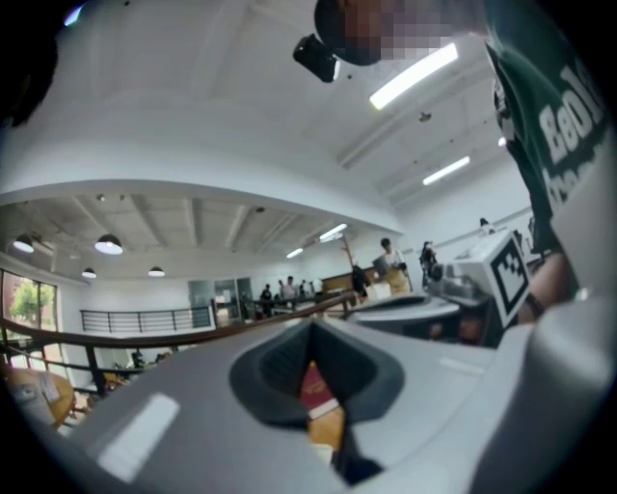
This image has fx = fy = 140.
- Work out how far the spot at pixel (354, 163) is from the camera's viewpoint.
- Its depth is about 261.9 cm.
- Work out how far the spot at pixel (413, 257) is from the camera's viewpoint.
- Its depth is about 366.7 cm.
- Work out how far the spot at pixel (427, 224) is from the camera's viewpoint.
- Its depth is about 347.0 cm.
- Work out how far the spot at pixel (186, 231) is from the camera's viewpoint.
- Its depth is about 389.1 cm.
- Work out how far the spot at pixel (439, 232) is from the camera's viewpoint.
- Its depth is about 324.0 cm.
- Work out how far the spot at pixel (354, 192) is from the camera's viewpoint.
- Its depth is about 258.9 cm.
